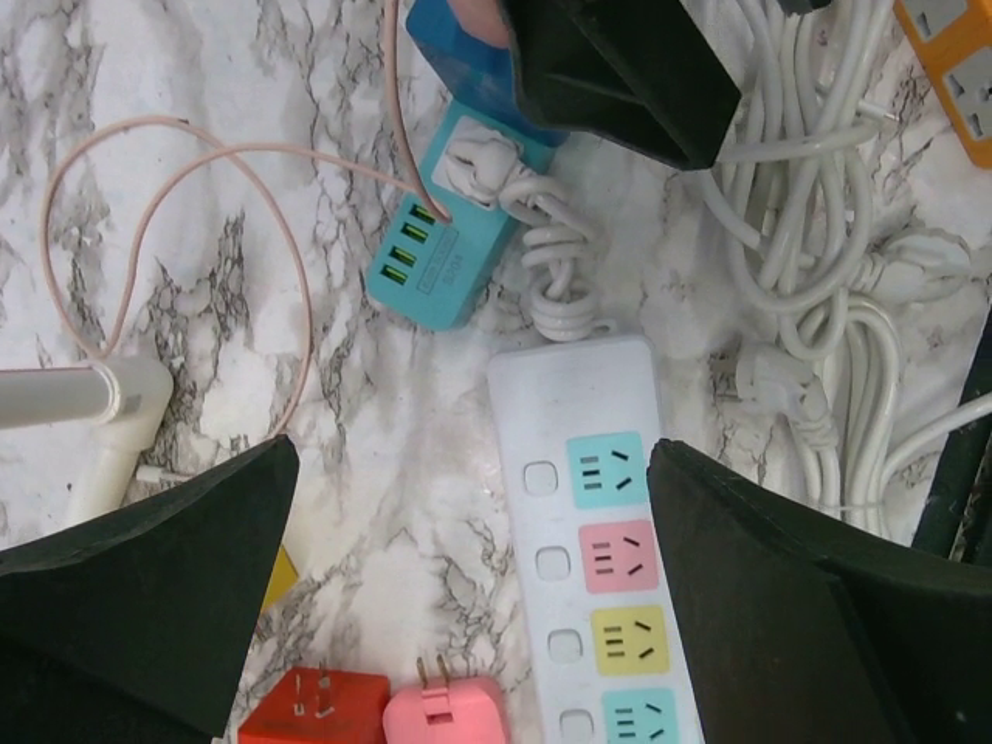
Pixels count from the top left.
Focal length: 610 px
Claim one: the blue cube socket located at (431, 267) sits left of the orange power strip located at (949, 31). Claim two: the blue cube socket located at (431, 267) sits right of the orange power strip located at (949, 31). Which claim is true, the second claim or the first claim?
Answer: the first claim
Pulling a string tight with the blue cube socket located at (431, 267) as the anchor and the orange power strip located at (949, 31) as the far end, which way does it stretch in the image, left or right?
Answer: right
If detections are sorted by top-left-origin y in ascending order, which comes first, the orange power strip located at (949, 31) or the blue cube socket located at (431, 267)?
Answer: the orange power strip
